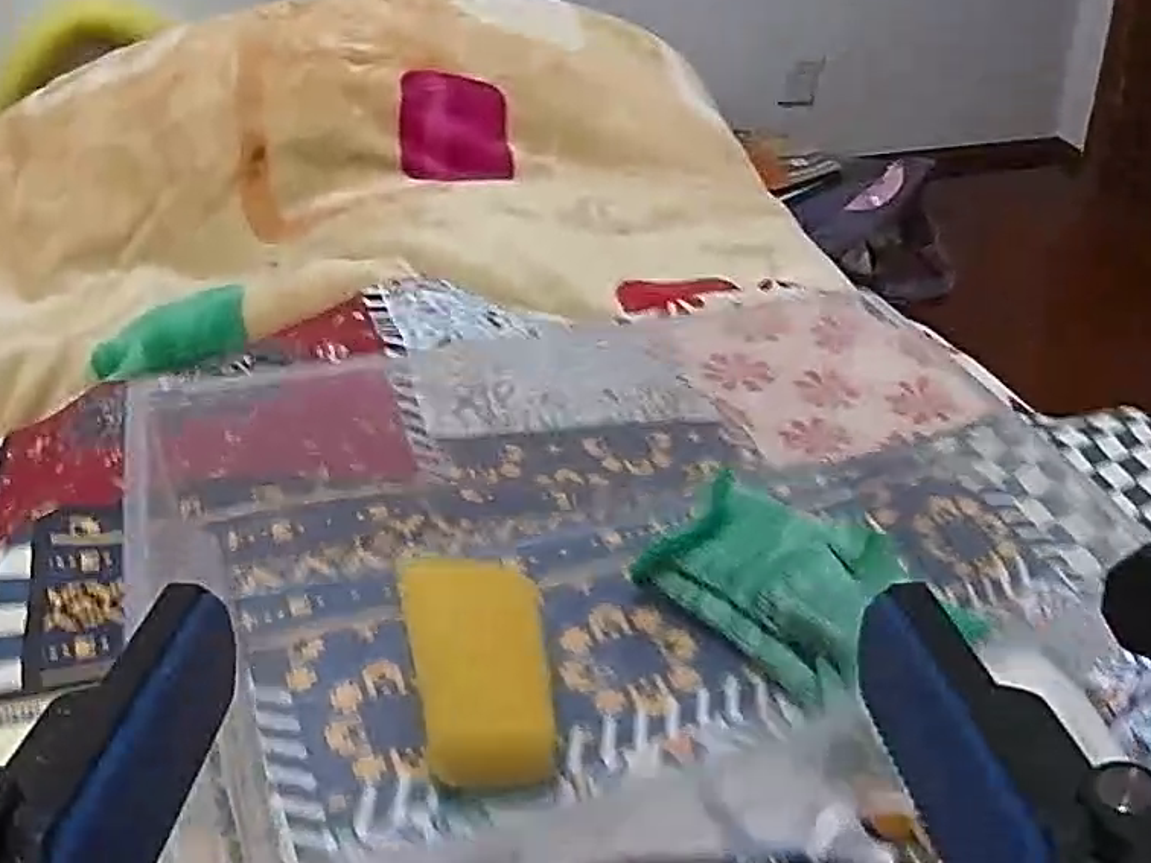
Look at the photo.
**Question:** To make the centring error on the green cloth at (789, 585) worse, should the camera be rotated right or left?
**Answer:** left

**Question:** If this photo were printed across a two-page spread, which page would the green cloth at (789, 585) be on, right or left?
**Answer:** right

